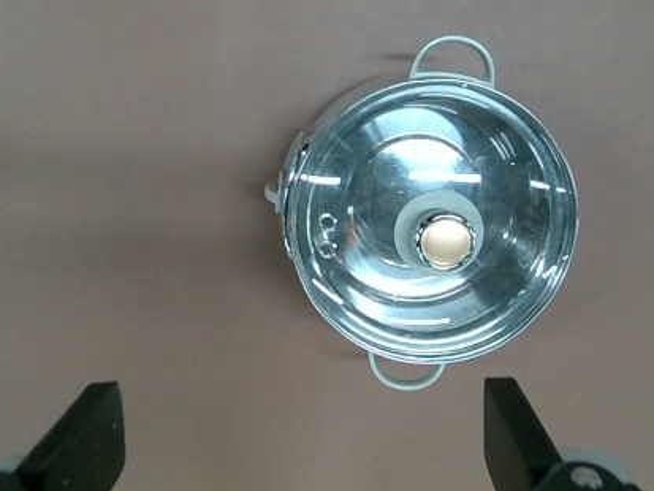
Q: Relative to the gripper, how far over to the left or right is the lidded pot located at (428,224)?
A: Right: 7.6 cm
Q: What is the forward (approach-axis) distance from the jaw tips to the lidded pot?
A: Roughly 29.0 cm
